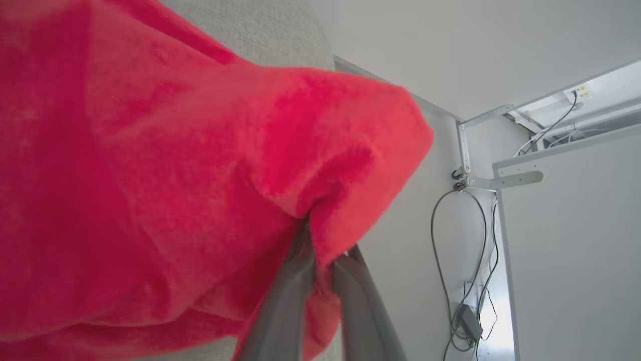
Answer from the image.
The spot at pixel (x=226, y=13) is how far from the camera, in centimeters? Roughly 20.5 cm.
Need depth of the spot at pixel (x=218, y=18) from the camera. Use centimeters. Roughly 19.8 cm.
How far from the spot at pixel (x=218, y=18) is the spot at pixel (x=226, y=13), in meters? Roughly 0.013 m.
